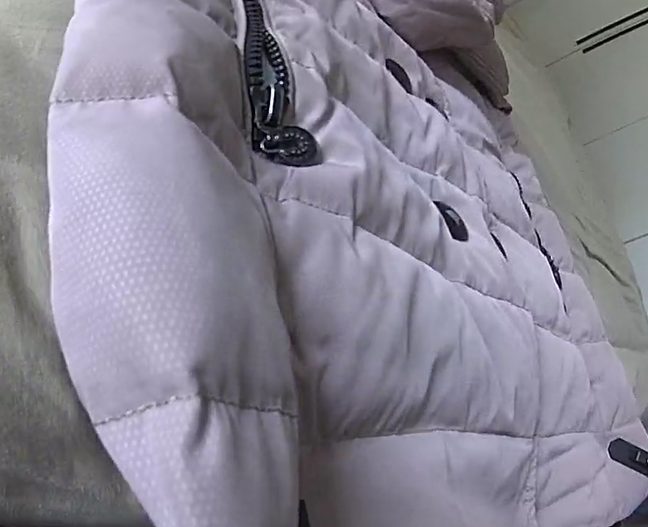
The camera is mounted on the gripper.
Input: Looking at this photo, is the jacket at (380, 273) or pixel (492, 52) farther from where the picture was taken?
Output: Pixel (492, 52), I'd say.
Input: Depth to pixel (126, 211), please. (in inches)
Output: I'd say 3.9 inches.
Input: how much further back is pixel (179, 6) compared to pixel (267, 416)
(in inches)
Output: Approximately 2.3 inches.
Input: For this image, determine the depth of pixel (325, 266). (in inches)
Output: I'd say 6.3 inches.
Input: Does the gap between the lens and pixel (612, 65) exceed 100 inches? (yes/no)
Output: no
